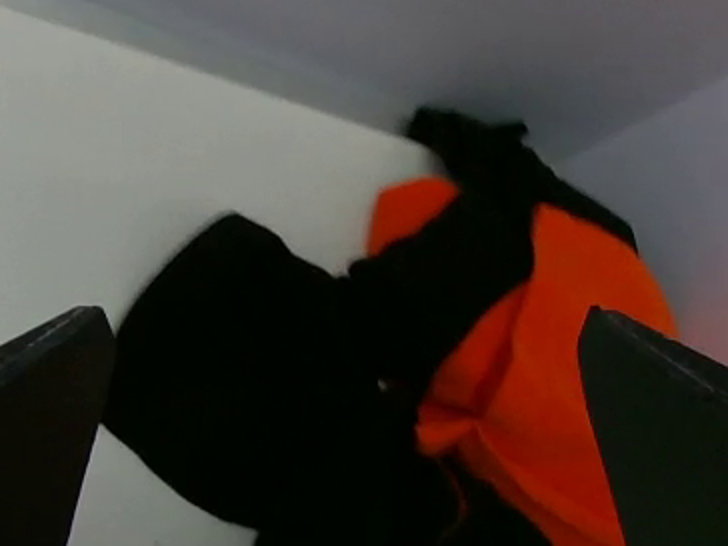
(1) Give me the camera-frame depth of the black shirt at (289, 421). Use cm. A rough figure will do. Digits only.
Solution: 38
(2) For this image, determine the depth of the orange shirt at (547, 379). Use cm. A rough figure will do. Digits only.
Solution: 37
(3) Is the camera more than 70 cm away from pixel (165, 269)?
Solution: No
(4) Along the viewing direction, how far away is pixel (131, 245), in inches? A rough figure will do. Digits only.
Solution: 15
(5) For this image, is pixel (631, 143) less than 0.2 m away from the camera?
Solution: No
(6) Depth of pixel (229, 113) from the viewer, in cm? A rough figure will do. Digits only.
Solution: 42
